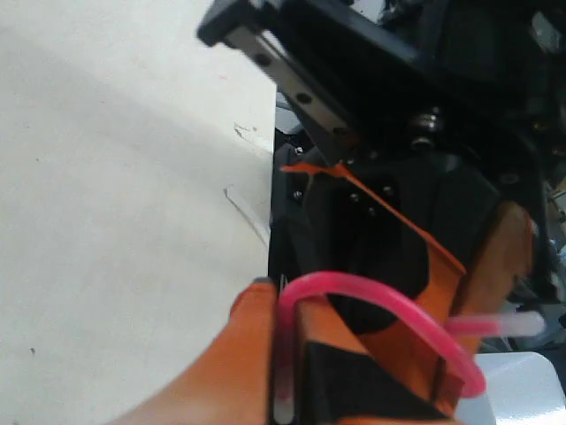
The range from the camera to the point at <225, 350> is 0.08 m.
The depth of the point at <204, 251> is 0.37 m.
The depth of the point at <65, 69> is 0.38 m.
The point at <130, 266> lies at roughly 0.32 m from the camera.
